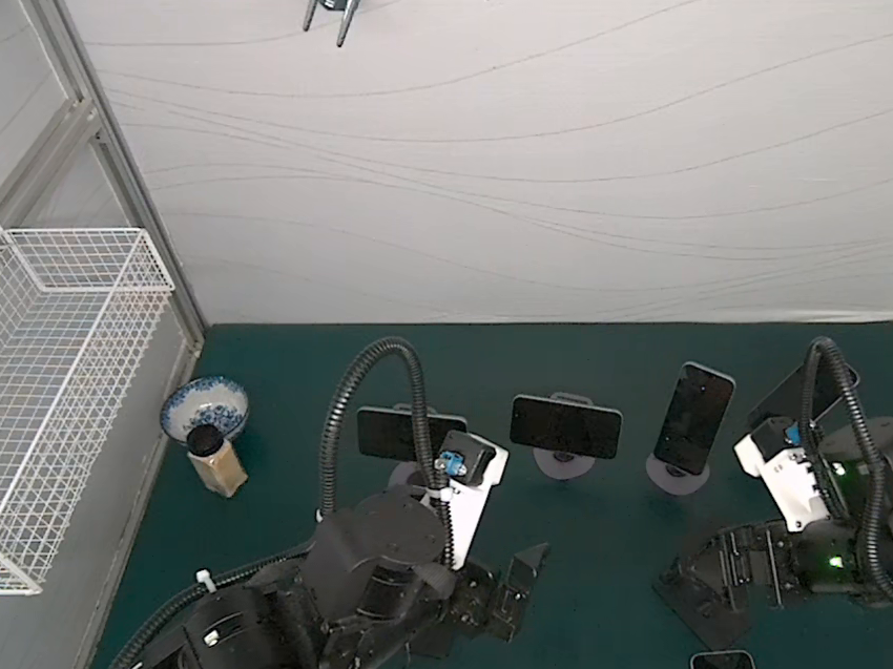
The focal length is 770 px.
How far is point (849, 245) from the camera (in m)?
1.165
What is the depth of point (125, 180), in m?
1.022
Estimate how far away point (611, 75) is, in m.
0.952
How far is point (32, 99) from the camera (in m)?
0.873
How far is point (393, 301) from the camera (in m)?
1.250
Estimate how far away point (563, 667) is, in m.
0.883
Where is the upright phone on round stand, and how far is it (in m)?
(699, 405), 0.961 m
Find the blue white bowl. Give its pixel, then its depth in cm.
(203, 398), 110.3 cm
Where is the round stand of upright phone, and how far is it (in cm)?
(665, 476), 106.2 cm
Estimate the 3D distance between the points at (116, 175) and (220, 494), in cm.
44.3
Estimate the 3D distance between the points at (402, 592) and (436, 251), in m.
0.785
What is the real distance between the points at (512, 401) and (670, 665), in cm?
37.9
